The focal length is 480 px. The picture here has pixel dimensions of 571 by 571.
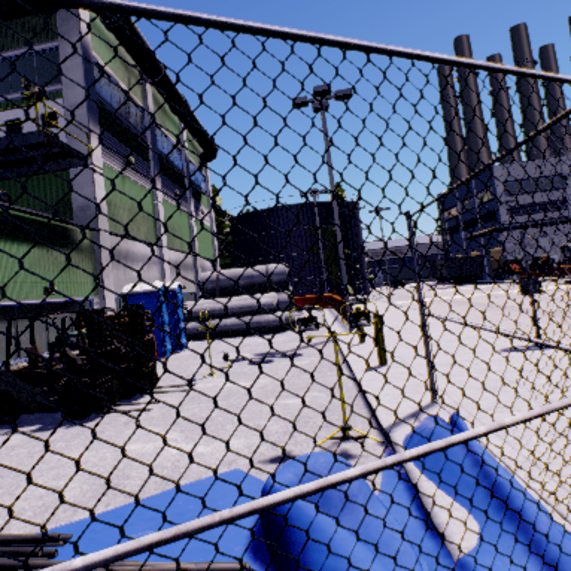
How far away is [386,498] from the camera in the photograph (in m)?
5.10

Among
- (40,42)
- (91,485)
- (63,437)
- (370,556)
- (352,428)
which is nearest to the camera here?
(370,556)

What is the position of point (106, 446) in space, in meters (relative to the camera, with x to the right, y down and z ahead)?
(-2.90, 2.58, 7.48)

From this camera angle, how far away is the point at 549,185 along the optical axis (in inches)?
2651

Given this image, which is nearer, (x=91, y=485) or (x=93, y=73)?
(x=91, y=485)

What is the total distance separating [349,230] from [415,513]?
5798cm

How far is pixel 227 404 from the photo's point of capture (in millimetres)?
9728

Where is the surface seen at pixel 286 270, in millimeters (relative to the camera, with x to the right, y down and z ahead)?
(-110, -998, 29956)

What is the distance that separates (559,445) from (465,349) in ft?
24.0

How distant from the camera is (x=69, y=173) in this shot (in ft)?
55.8

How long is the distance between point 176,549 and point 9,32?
2058cm

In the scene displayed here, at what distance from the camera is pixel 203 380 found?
496 inches

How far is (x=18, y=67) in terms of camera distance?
1721cm

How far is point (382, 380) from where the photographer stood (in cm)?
1016

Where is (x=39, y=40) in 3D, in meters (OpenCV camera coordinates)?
(-9.72, -9.68, 17.03)

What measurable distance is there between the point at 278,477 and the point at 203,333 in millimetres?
19972

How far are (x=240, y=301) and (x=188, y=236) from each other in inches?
370

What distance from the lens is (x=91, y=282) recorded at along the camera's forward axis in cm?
1627

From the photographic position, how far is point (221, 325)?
78.5 ft

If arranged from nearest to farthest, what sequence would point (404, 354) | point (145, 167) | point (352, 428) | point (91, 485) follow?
point (91, 485) < point (352, 428) < point (404, 354) < point (145, 167)

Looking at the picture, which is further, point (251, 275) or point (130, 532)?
point (251, 275)

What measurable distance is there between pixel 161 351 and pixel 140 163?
1060 centimetres
